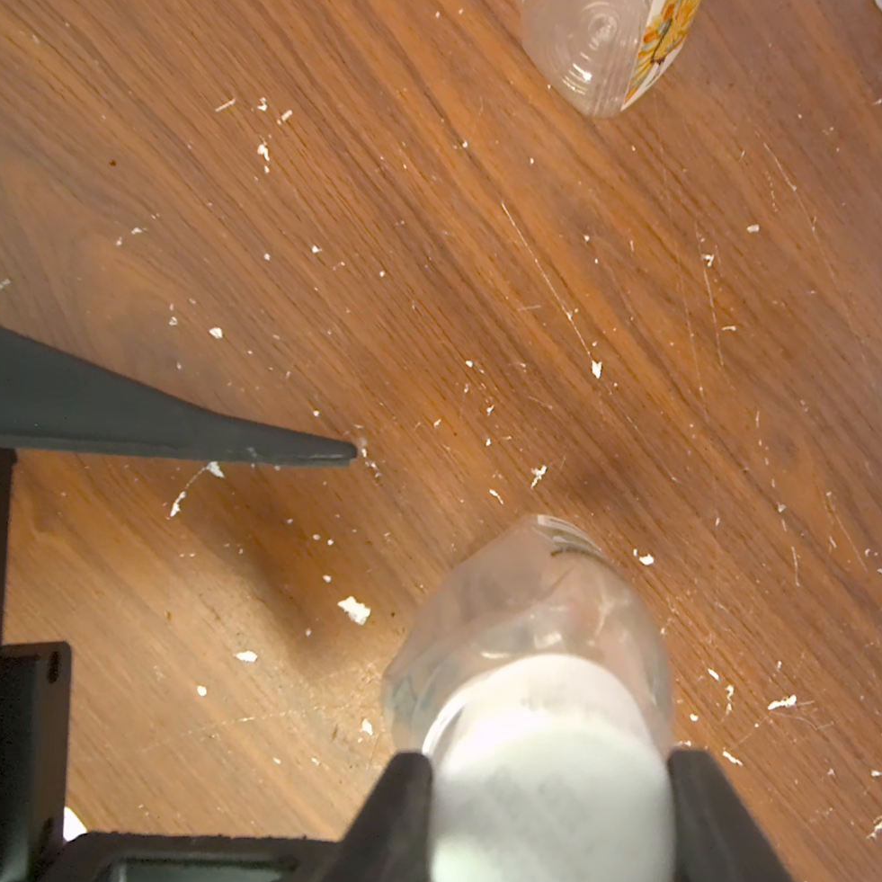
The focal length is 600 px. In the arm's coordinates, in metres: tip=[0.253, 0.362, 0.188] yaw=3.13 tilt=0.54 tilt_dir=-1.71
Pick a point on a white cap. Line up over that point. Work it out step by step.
White cap: at (551, 824)
Spot straight below the gripper: (528, 786)
Error right in the image ≈ 0.003 m
Error up in the image ≈ -0.001 m
Image right, in the arm's axes = (cos(yaw), sin(yaw)) = (cos(3.13), sin(3.13)) = (-1.000, 0.012)
Image up, in the arm's axes = (-sin(yaw), cos(yaw)) = (-0.012, -1.000)
Move = error right × image right + error up × image up = 0.003 × (-1.000, 0.012) + (-0.001) × (-0.012, -1.000) = (-0.003, 0.001) m
New position = tip + move = (0.253, 0.362) + (-0.003, 0.001) = (0.250, 0.363) m
Length of the move = √((-0.003)² + 0.001²) = 0.003 m
Lined up before the move (within 0.02 m)? 0.003 < 0.02, so yes
